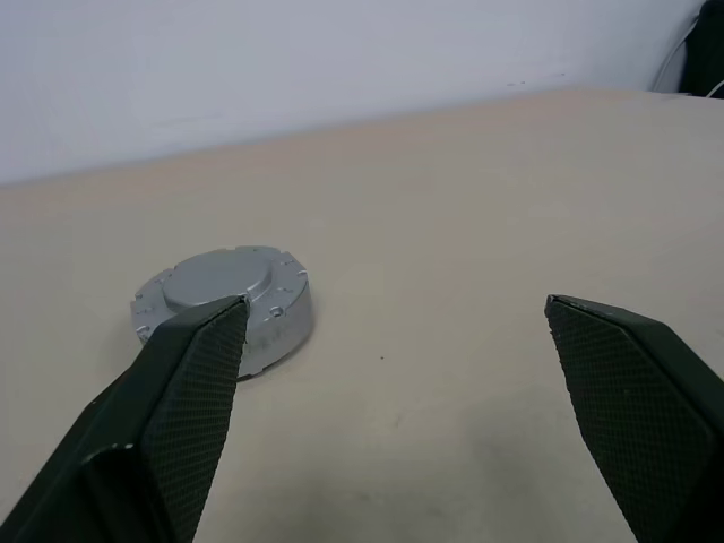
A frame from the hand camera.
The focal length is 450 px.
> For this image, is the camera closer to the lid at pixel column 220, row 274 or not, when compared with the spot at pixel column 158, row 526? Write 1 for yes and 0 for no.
0
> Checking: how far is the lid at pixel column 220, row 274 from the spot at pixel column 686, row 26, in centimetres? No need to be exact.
110
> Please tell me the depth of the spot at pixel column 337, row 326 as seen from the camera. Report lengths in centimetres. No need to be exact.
25
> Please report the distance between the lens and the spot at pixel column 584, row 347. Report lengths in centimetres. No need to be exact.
9
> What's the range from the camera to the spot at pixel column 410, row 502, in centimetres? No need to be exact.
15
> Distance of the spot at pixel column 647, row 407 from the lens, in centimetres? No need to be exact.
7
